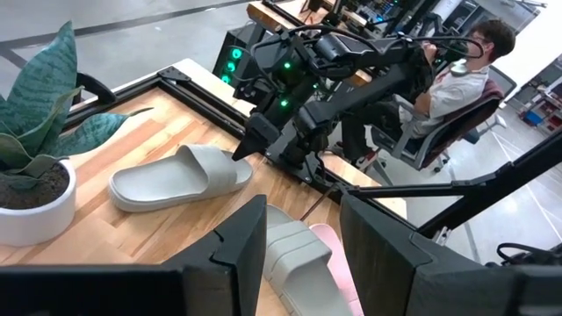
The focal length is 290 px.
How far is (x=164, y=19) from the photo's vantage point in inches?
113.06

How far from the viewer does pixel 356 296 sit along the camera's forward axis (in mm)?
467

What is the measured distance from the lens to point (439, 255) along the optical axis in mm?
62

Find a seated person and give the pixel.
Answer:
(457,79)

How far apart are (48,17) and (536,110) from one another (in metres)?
6.133

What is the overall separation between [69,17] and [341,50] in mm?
2650

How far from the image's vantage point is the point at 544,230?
302.2cm

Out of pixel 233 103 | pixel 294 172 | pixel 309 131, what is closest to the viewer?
pixel 309 131

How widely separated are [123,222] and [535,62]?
213.99 inches

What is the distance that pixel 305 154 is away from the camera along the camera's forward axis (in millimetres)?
660

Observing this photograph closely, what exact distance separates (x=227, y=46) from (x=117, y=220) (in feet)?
6.340

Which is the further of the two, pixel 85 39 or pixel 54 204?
pixel 85 39

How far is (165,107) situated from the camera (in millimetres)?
640

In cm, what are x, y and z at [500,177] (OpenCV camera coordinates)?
(41.2, 3.3, 53.1)

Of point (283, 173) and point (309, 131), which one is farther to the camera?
point (283, 173)

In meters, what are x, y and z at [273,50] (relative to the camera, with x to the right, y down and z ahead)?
(-0.014, -0.171, 0.441)

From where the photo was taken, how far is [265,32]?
174.0 cm

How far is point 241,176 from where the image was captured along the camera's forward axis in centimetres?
55.1
